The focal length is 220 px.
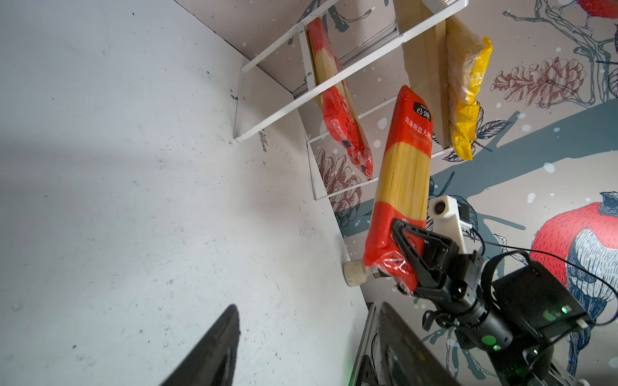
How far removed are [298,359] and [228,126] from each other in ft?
1.195

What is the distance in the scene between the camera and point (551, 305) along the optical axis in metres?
0.239

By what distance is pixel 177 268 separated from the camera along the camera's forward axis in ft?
0.718

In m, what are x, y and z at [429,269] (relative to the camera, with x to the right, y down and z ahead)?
(0.142, 0.088, 0.253)

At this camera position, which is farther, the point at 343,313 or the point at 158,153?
the point at 343,313

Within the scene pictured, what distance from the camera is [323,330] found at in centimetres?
41.1

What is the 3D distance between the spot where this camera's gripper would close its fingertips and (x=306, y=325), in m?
0.321

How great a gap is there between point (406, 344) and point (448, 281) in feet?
0.730

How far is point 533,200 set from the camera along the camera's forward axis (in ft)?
1.786

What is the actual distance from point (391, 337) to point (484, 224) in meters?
0.683

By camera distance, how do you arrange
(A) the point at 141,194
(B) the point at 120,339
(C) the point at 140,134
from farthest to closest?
(C) the point at 140,134, (A) the point at 141,194, (B) the point at 120,339

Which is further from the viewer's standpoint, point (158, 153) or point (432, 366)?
point (158, 153)

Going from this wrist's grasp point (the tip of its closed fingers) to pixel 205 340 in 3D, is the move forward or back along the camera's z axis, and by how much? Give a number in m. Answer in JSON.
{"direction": "back", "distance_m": 0.021}

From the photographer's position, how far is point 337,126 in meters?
0.296

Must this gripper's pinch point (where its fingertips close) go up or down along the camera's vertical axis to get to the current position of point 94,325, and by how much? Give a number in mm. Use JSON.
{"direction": "down", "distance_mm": 41}

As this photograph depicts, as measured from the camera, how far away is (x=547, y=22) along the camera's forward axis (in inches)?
20.90

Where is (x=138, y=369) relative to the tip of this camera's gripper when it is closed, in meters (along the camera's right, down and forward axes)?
(-0.130, 0.080, 0.074)

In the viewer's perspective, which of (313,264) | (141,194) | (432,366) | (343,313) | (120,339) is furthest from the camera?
(343,313)

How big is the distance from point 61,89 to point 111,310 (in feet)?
0.591

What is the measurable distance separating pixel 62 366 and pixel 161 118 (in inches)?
8.89

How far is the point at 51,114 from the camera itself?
176 mm

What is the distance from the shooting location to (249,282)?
29.5 cm

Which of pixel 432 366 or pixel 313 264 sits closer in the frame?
pixel 432 366

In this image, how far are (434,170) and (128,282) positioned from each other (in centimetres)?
70.5

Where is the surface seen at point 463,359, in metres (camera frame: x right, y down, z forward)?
(0.447, 0.458, 0.621)

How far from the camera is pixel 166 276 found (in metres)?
0.208

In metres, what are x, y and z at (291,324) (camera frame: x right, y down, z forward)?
(-0.025, 0.198, 0.337)
